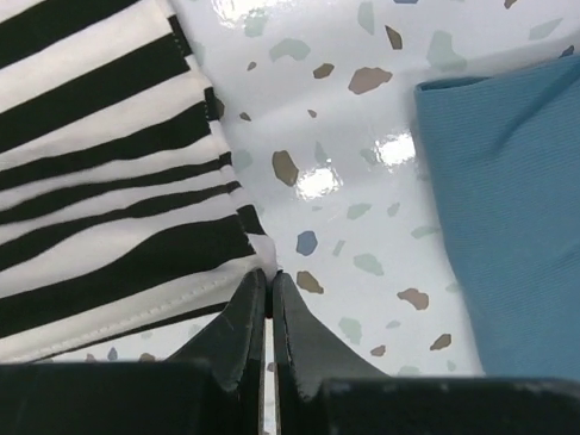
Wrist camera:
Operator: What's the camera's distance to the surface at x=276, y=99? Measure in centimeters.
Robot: 23.9 centimeters
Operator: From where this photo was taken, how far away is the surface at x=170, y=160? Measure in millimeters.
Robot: 251 millimeters
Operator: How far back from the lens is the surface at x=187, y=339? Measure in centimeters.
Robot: 29.9 centimeters
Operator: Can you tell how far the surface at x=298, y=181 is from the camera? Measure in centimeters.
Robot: 25.5 centimeters
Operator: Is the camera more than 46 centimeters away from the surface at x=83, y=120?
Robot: no
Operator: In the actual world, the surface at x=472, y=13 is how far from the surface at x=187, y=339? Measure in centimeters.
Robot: 24.2 centimeters
